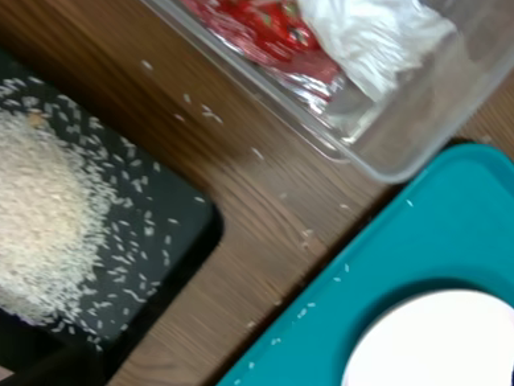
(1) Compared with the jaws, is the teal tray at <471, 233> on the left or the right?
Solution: right
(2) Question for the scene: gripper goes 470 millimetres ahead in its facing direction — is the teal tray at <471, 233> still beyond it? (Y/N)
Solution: N
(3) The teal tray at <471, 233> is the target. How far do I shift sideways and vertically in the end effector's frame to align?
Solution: 142 millimetres right / 108 millimetres down
